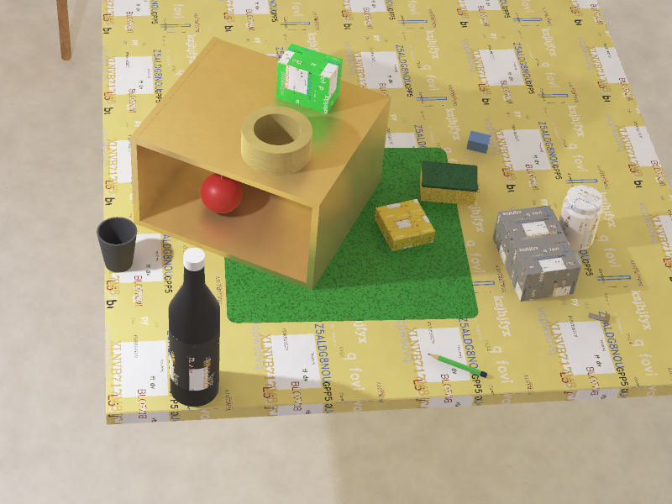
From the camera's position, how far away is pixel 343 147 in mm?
2382

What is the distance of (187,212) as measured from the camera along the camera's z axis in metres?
2.519

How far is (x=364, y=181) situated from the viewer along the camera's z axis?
8.231 feet

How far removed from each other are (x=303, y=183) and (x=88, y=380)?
1159mm

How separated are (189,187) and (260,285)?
252mm

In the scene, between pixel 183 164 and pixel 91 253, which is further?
pixel 91 253

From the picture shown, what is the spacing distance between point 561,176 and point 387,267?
0.410m

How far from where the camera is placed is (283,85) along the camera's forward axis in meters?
2.429

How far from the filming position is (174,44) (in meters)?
2.852

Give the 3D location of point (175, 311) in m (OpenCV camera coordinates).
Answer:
(-0.234, 0.086, 2.115)

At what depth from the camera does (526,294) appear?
243.4cm

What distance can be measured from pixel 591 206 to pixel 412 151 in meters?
0.381

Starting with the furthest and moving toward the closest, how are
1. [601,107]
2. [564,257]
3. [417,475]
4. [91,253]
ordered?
[91,253]
[417,475]
[601,107]
[564,257]

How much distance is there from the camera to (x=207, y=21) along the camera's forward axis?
2910 mm

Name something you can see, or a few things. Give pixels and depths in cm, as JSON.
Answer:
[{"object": "cup", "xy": [117, 243], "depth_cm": 244.2}, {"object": "sponge", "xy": [448, 183], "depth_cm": 257.3}]

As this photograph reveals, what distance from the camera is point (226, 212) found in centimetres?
252.5

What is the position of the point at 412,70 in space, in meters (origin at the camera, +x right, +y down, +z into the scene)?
(0.151, -0.355, 2.847)

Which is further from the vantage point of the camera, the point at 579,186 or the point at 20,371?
the point at 20,371
